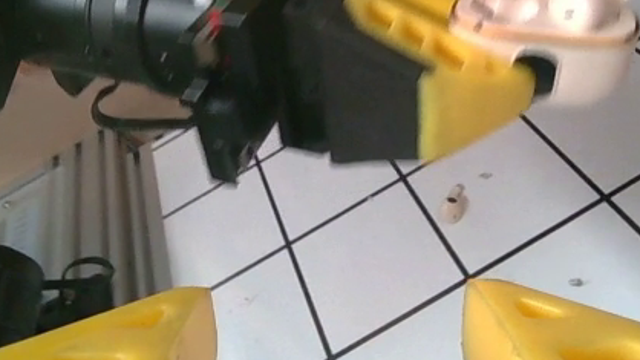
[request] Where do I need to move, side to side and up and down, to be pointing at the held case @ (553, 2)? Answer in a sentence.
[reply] Pointing the fingers straight at the held case @ (553, 2) calls for a shift of 2.6 in to the right and 0.6 in up.
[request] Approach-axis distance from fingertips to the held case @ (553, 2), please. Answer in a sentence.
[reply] In the gripper's forward direction, the gap from the tips to the held case @ (553, 2) measures 4.1 in.
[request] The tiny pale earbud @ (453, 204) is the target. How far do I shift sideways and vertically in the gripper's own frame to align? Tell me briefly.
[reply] Move 3.4 in to the right and 7.0 in down.
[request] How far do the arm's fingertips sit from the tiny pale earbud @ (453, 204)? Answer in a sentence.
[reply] Right now, the tiny pale earbud @ (453, 204) is 12.9 in from the gripper tips.
